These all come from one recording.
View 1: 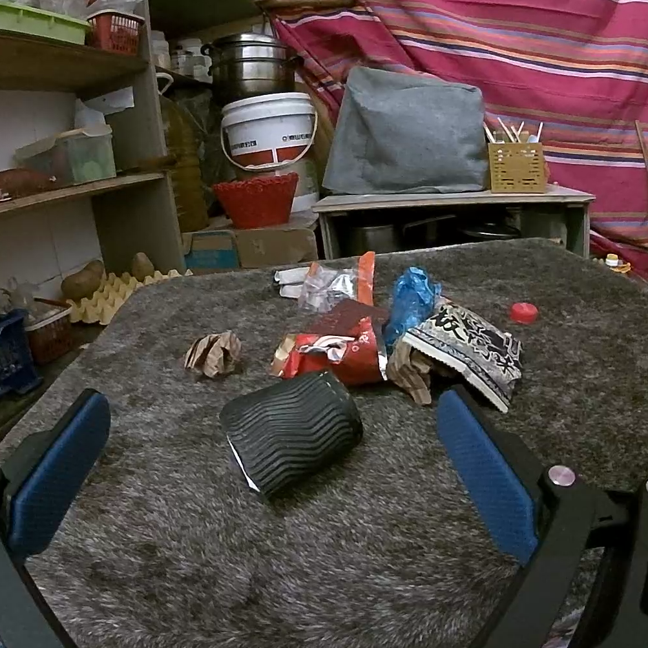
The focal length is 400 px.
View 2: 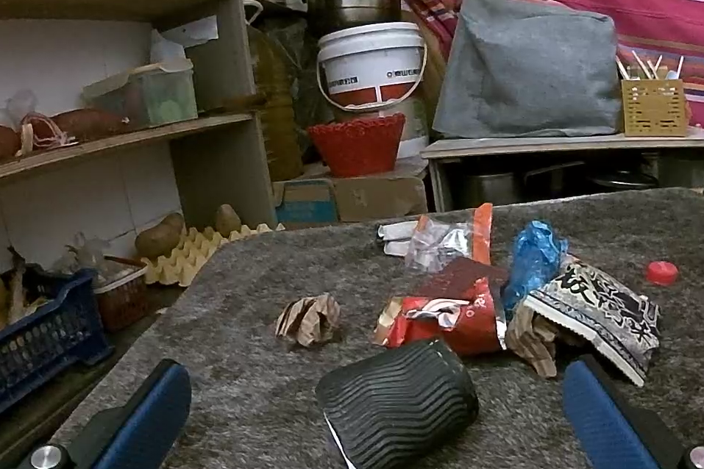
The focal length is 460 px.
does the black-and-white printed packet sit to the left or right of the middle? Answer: right
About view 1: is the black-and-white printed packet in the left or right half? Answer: right
